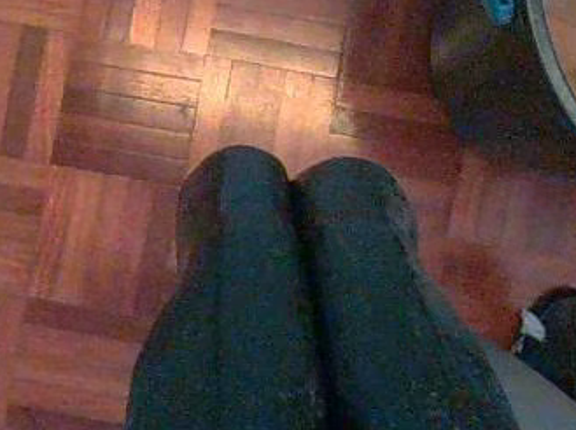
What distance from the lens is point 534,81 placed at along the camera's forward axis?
384mm

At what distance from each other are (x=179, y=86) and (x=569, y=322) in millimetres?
408

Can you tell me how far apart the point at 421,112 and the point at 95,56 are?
0.989 ft

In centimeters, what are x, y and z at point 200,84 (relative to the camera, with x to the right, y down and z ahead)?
(-8.1, -11.9, 63.1)

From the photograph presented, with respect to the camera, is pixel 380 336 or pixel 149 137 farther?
pixel 149 137

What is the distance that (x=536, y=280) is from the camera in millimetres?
670

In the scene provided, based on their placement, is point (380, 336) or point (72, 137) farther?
point (72, 137)

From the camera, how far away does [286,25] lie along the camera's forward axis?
632 millimetres

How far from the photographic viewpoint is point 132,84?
62.6cm

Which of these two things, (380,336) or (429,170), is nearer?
(380,336)

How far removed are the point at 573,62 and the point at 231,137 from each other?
28.7 centimetres

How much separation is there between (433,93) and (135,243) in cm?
30.4

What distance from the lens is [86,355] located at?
64.3cm

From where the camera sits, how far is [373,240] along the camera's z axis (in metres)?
0.074

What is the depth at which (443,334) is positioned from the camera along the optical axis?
0.065 meters

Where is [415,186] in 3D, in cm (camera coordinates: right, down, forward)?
(11.5, -2.7, 65.2)

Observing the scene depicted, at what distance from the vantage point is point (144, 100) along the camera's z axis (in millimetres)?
628
